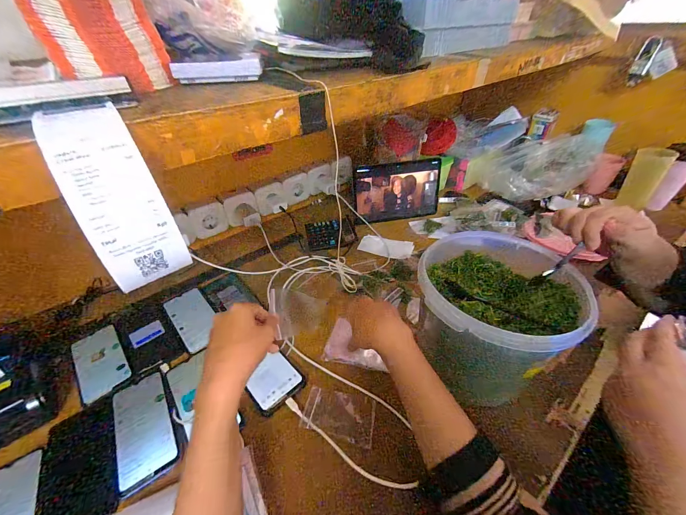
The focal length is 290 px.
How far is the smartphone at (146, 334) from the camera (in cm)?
54.1
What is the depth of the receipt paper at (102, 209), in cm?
22.8
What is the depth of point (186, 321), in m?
0.575
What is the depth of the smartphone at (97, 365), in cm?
50.2
